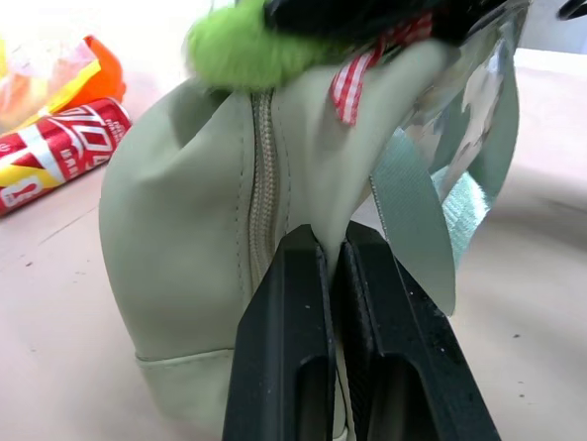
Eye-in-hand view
In this image, the depth of the green plush keychain at (236, 50) is roughly 10.0 centimeters.
In this image, the depth of the point at (92, 143) is roughly 34.2 centimeters.
In this image, the depth of the point at (343, 149) is roughly 9.2 centimeters.
In this image, the depth of the point at (289, 213) is roughly 10.6 centimeters.
